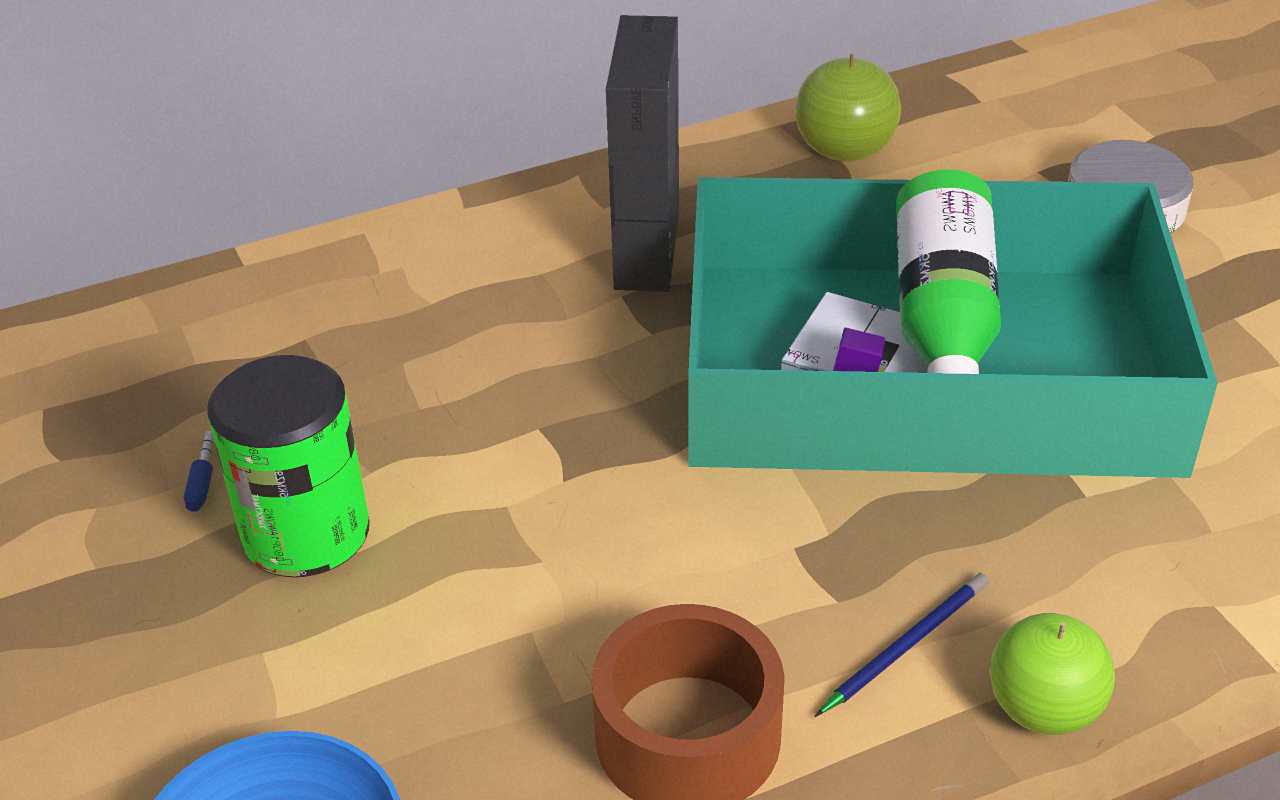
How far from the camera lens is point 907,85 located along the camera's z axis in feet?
4.320

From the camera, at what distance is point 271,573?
932 millimetres

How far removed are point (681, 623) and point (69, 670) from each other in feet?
1.097

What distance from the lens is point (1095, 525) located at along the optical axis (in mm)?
952

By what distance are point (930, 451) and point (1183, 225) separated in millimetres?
327

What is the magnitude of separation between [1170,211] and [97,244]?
5.171 ft

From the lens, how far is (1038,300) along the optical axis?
110.4 cm

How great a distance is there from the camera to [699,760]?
0.782 meters

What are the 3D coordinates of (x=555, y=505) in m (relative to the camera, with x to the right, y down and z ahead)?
(-0.050, 0.063, 0.973)

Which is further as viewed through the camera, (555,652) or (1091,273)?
(1091,273)

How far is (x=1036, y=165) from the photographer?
48.36 inches

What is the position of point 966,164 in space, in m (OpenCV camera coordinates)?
(0.245, -0.177, 1.231)

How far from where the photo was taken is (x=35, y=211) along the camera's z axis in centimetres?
231.3

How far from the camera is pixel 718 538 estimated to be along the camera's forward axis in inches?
37.43

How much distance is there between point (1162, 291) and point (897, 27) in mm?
1701

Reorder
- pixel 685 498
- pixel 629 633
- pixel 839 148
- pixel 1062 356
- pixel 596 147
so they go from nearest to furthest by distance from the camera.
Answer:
1. pixel 629 633
2. pixel 685 498
3. pixel 1062 356
4. pixel 839 148
5. pixel 596 147

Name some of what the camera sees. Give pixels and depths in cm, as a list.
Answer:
- pen (905, 642): 88.0 cm
- bottle (947, 269): 98.3 cm

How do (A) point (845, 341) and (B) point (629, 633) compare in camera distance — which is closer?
(B) point (629, 633)
